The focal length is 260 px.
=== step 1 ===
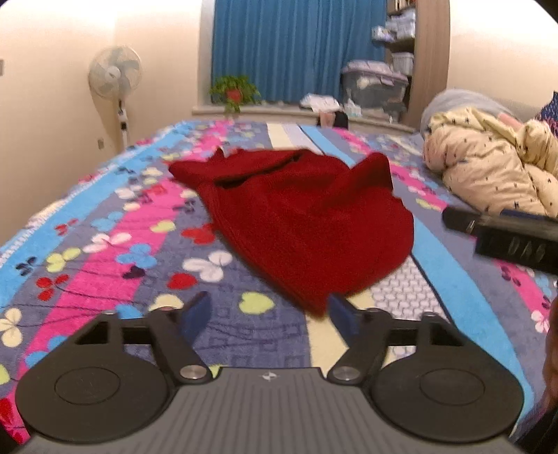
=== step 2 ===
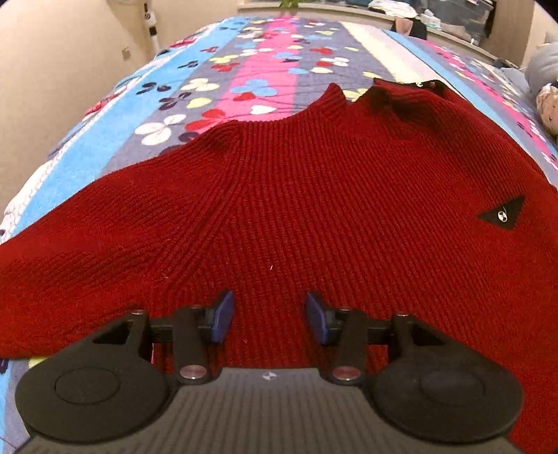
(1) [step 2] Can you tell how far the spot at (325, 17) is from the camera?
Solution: About 4.0 ft.
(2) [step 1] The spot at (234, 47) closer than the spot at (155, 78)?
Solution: No.
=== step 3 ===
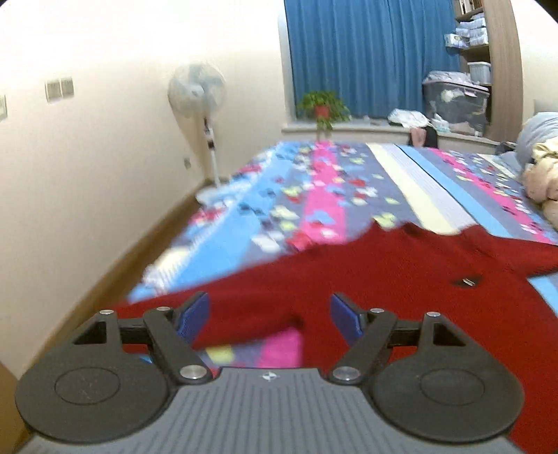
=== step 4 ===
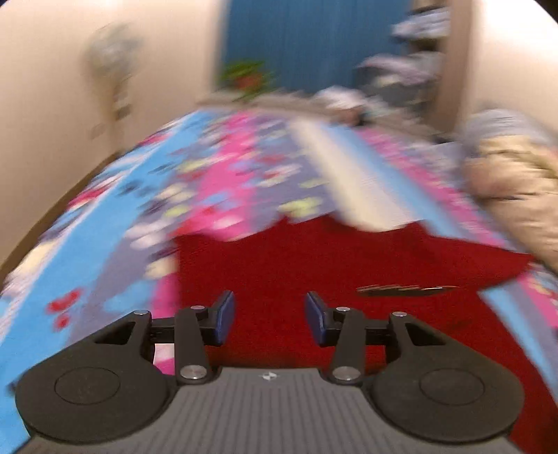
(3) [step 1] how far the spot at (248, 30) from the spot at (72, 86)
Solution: About 5.7 ft.
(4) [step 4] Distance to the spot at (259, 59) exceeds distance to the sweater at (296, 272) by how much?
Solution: About 5.5 ft.
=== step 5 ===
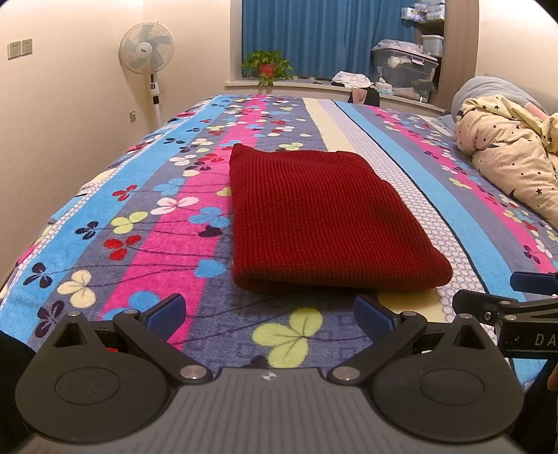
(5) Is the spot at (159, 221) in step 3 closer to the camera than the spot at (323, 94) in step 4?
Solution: Yes.
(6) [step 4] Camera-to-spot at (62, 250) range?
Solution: About 1.0 ft.
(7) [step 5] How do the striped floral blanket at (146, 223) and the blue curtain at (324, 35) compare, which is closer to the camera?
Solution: The striped floral blanket.
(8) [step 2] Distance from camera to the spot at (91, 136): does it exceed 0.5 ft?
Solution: Yes.
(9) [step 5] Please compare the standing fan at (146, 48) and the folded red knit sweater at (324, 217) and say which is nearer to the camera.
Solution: The folded red knit sweater.
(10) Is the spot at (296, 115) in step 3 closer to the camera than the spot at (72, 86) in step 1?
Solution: No.
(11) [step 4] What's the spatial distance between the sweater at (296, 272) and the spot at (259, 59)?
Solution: About 7.7 ft.
